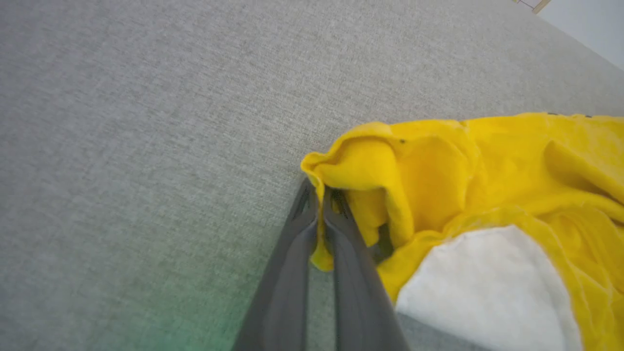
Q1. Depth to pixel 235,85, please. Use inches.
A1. 4.5 inches.

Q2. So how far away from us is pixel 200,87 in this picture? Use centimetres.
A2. 10.9 centimetres.

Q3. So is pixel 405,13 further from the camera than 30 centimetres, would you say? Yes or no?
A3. No.

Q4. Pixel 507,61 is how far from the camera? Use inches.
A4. 6.8 inches.

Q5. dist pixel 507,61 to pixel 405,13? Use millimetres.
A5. 85 millimetres.

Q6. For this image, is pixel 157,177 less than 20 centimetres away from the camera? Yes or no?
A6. Yes.

